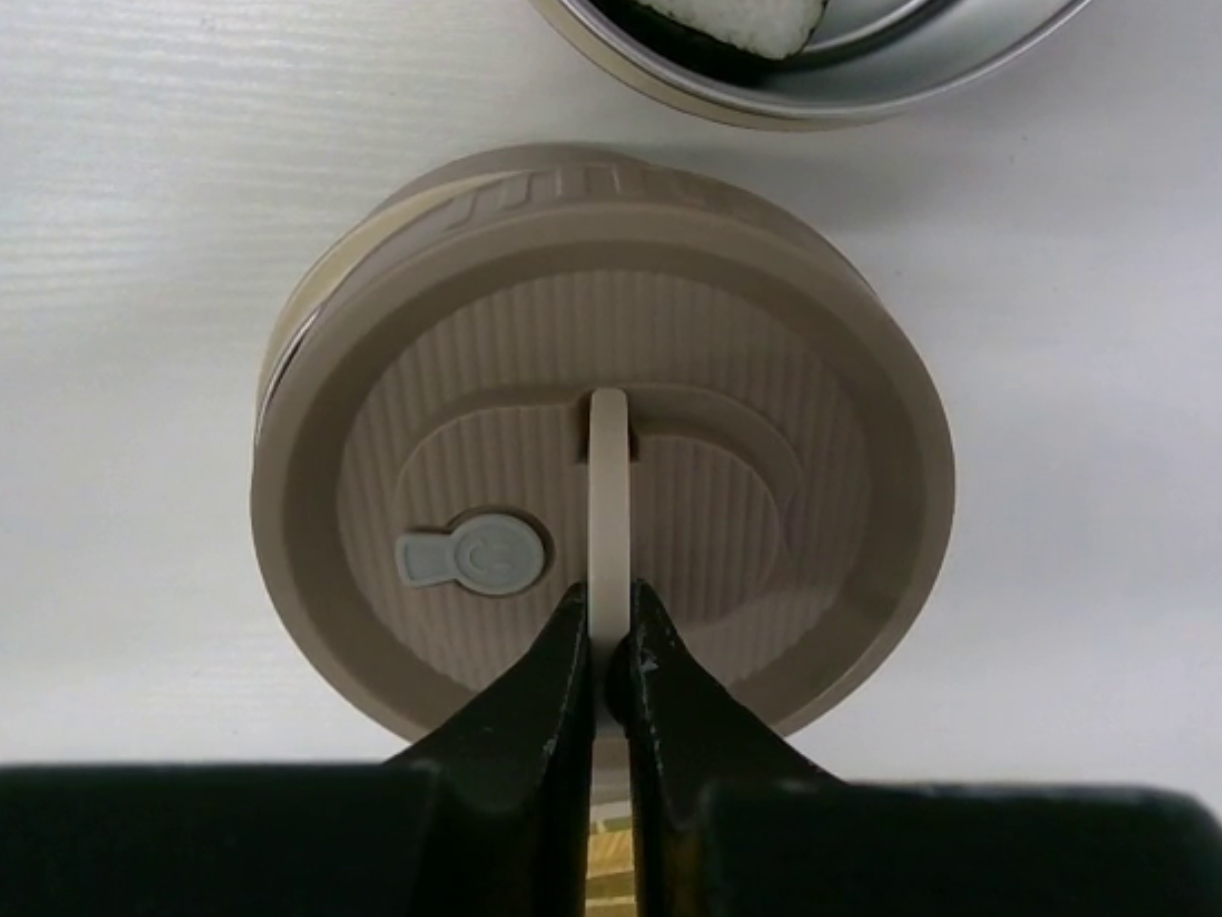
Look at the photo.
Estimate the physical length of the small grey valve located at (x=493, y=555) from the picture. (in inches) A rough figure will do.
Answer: 1
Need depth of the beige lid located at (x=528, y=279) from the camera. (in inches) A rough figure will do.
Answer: 5
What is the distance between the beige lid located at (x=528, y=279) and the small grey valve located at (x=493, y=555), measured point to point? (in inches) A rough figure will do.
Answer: 2
